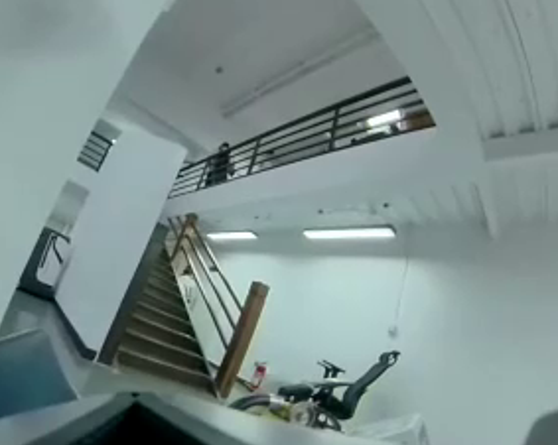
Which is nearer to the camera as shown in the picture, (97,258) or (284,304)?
(97,258)

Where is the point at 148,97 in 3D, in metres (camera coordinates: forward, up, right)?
(5.556, 2.682, -2.470)

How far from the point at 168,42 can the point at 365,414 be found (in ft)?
20.246

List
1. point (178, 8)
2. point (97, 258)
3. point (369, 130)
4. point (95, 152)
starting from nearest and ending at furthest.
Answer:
point (97, 258), point (369, 130), point (178, 8), point (95, 152)

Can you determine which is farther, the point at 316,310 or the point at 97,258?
the point at 316,310

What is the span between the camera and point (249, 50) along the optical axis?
4898mm

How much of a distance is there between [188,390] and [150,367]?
421 millimetres

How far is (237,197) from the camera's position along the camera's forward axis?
418.9 cm

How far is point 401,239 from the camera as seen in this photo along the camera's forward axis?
3.813m

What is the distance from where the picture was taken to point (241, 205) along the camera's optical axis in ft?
13.844

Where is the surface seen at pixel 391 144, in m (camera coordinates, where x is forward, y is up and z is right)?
(2.962, 0.708, 1.065)

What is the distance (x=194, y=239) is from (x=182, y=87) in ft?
11.358

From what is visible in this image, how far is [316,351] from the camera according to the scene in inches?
143.28

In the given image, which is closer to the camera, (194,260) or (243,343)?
(243,343)

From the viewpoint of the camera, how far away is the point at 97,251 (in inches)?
104.59

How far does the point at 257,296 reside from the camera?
10.136ft

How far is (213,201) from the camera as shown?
4497 mm

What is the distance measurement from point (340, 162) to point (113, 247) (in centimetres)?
244.1

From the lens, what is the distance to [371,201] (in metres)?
3.425

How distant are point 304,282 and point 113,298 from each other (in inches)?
108.03

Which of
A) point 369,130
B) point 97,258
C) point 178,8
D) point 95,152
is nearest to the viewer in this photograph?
point 97,258

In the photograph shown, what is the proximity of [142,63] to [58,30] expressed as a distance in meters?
6.219

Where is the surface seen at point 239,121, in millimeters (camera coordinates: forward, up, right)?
(6176, 2106, -716)
